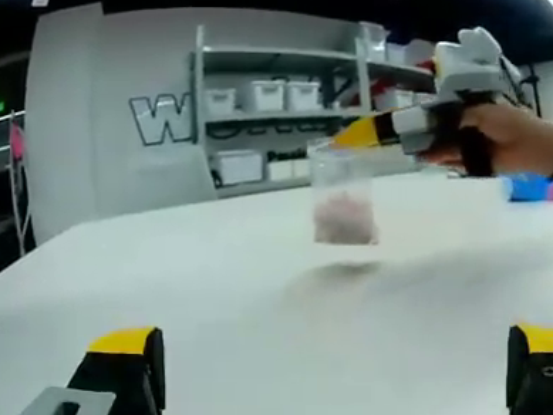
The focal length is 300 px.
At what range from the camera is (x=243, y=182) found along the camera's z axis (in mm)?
2654

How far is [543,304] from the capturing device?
159mm

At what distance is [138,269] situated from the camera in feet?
1.36

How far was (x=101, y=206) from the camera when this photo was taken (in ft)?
8.08

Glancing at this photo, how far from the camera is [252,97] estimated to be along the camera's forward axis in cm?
231.9

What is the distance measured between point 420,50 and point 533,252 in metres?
4.52

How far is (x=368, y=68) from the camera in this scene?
2.85 metres

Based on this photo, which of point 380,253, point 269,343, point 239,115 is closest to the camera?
point 269,343

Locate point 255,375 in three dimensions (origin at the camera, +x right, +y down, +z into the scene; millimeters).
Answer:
(-18, 106, 170)

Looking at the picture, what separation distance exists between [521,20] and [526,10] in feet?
0.98

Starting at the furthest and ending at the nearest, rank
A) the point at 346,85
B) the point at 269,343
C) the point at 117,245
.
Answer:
the point at 346,85 → the point at 117,245 → the point at 269,343

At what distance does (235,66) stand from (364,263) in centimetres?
263.9

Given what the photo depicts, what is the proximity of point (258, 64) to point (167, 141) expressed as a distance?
1.11 m

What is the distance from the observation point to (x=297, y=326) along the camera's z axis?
0.23 m

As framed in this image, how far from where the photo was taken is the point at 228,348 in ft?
0.67

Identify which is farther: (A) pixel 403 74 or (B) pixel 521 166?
(A) pixel 403 74

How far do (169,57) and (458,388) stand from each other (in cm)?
318.2

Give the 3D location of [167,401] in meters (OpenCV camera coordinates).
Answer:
(-0.072, 0.115, 0.147)

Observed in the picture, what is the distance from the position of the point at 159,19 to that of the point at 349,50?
209.8cm

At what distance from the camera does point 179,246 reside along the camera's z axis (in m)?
0.52

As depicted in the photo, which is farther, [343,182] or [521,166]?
[343,182]

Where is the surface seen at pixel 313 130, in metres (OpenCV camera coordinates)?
(0.396, -0.860, 3.260)

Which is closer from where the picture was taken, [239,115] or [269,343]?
[269,343]
